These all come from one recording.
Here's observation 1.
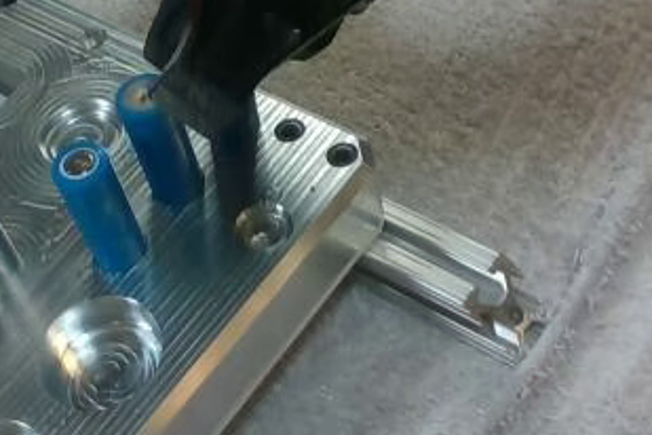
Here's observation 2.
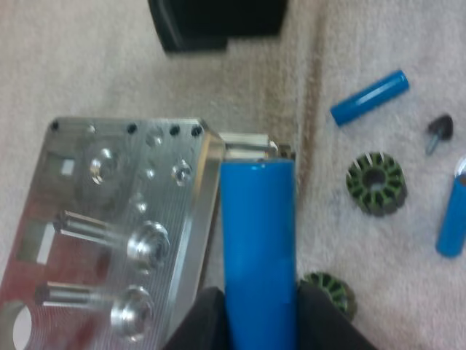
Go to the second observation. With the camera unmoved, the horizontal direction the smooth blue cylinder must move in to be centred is left.
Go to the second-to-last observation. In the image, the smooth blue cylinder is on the left.
